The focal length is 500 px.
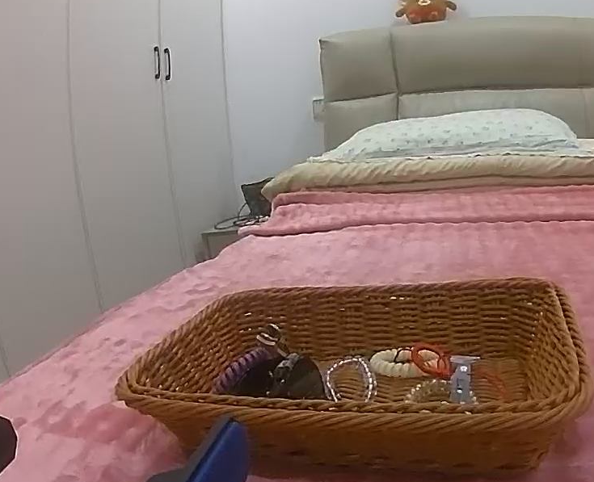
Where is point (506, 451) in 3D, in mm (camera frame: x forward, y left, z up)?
(216, -101, -105)

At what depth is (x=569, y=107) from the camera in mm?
1475

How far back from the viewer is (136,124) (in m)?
1.655

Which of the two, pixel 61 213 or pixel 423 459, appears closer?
pixel 423 459

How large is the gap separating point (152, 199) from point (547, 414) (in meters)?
1.690

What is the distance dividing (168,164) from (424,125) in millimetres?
981

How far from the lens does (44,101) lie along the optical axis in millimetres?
1263

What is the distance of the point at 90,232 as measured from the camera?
4.757 ft

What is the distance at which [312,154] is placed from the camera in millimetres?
2128

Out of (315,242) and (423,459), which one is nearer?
(423,459)

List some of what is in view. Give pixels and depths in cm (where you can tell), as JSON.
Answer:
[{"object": "cream beaded bracelet", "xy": [396, 362]}, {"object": "clear beaded bracelet", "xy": [349, 379]}, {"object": "small pale blue clip", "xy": [462, 375], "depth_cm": 29.2}, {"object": "wicker basket", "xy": [404, 446], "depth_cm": 23.3}]

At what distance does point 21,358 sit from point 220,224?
41.10 inches

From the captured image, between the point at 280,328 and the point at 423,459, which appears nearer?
the point at 423,459

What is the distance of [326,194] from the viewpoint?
4.078 feet

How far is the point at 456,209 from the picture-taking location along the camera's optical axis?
1.006 metres

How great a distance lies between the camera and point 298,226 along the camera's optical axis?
3.493ft

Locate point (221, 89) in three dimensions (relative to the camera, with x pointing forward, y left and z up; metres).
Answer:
(2.175, 0.364, 0.679)

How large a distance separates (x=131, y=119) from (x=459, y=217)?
119.4cm
